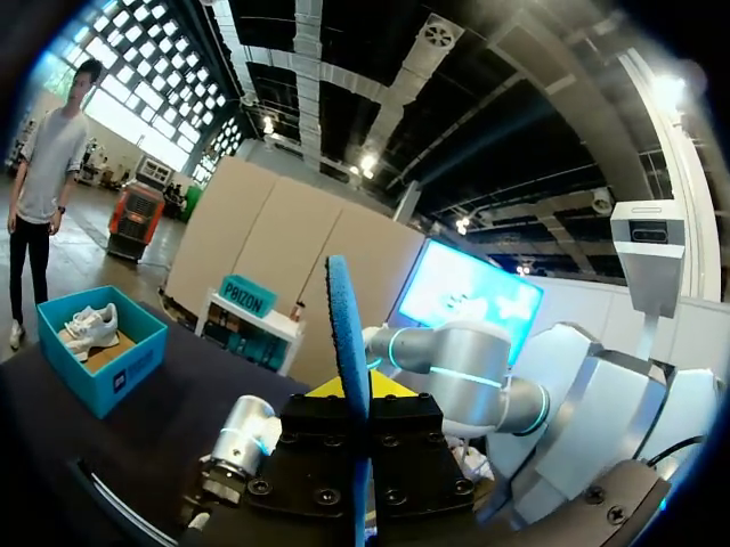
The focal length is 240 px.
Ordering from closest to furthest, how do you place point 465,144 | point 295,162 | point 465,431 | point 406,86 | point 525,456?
point 465,431 → point 525,456 → point 406,86 → point 465,144 → point 295,162

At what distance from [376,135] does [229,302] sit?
541.2 cm

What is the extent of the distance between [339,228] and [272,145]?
23.859 feet

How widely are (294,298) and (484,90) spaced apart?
467.5 centimetres

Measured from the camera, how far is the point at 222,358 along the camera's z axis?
818 millimetres

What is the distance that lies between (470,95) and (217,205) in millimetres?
4627

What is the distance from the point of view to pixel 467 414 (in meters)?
0.284

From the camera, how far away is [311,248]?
214.0 centimetres

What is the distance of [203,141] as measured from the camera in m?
5.306

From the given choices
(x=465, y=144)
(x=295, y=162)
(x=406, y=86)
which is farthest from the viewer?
(x=295, y=162)

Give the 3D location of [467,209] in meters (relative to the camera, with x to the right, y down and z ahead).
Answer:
(3.123, -2.108, 6.563)

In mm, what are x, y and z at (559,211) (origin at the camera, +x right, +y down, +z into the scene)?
(4848, -1677, 4314)

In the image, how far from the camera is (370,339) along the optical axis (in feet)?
2.047

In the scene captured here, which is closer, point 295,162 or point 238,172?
point 238,172

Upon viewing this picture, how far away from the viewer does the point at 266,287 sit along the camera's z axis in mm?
2122

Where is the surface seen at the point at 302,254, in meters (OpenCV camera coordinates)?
(-0.546, -0.223, 2.137)

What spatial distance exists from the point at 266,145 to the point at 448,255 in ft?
26.746

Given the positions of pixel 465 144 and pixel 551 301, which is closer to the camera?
pixel 551 301

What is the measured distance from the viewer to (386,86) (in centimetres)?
364.8

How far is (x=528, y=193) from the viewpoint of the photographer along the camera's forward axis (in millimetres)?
4543

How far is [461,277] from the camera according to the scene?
5.820ft

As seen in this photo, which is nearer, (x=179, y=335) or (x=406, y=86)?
(x=179, y=335)

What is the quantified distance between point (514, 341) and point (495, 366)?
5.231ft
